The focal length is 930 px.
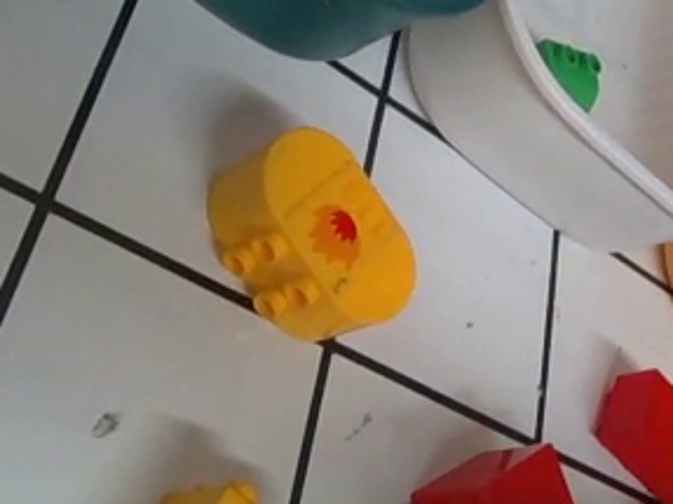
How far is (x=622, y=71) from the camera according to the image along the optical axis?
451mm

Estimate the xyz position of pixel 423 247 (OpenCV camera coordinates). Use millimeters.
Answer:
(31, -2, 336)

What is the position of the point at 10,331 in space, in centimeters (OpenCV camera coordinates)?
(-8.2, 2.0, 23.7)

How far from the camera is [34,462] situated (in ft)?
0.761

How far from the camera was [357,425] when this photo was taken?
0.297 m

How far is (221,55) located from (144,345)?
0.101 m

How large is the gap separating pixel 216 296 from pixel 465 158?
131 mm

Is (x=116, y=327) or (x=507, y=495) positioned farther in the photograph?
(x=507, y=495)

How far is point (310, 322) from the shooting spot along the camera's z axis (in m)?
0.278

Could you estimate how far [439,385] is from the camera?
0.323 meters

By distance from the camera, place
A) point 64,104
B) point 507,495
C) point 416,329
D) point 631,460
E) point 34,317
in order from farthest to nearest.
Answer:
point 631,460 > point 416,329 > point 507,495 > point 64,104 > point 34,317

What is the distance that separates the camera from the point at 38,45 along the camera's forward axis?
26.1cm

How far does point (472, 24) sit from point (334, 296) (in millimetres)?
113

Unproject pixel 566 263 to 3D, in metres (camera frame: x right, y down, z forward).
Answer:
(0.096, 0.005, 0.385)

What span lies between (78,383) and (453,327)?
0.142 meters

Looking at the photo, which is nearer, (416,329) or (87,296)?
(87,296)

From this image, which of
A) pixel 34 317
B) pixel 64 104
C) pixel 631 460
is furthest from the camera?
pixel 631 460

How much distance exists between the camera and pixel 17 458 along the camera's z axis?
0.230m

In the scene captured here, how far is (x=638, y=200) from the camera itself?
0.337 meters

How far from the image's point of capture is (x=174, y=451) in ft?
0.840

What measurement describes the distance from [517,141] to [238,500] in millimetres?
170

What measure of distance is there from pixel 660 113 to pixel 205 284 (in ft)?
0.868

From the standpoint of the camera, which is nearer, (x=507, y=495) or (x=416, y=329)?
(x=507, y=495)
